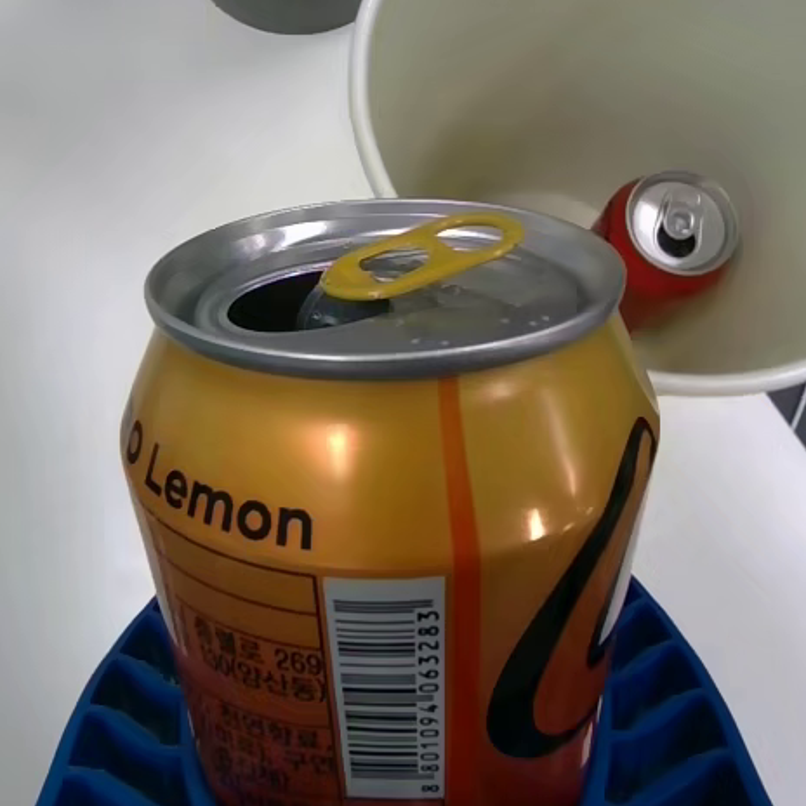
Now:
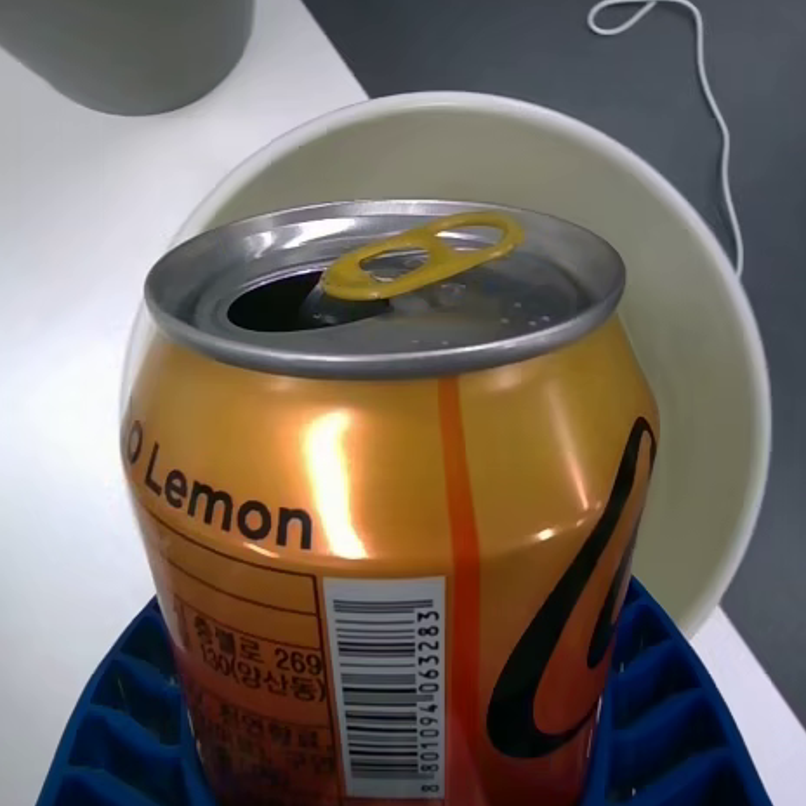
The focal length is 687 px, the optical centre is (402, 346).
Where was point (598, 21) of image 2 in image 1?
hidden
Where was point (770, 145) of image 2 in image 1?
out of view
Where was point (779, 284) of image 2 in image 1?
out of view
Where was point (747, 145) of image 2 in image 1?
out of view
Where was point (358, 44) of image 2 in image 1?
hidden
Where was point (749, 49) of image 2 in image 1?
out of view
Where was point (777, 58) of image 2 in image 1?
out of view
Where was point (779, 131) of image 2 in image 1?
out of view
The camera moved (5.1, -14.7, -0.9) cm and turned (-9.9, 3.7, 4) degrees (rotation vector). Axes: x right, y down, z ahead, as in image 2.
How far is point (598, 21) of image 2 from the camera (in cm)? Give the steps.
Match in image 1: hidden, so can't triangulate
Depth ≈ 104.7 cm
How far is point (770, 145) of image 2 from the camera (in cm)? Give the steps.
Match in image 1: out of view, so can't triangulate
Depth ≈ 105.4 cm
